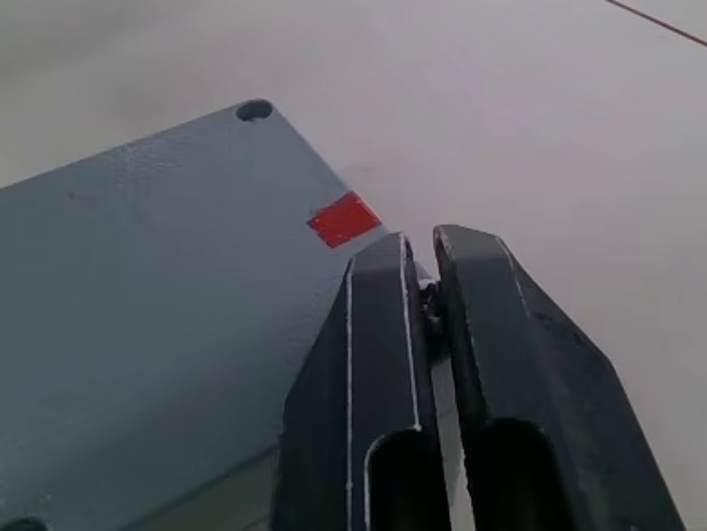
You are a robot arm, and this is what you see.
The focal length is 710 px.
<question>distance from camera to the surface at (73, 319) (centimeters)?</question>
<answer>10.3</answer>
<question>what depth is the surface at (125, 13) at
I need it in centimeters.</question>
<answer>27.6</answer>
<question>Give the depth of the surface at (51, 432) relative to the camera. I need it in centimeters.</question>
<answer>9.2</answer>
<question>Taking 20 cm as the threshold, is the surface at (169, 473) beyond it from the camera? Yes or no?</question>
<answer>no</answer>
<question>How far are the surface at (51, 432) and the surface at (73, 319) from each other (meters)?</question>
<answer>0.018</answer>
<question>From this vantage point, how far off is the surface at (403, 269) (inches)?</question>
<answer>3.8</answer>
